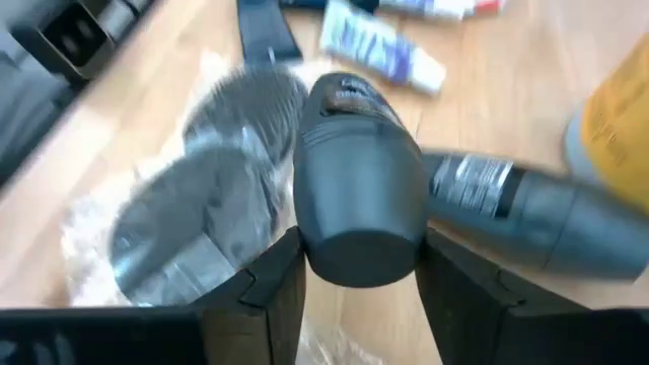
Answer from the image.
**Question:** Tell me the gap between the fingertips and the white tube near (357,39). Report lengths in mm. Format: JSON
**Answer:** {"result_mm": 188}

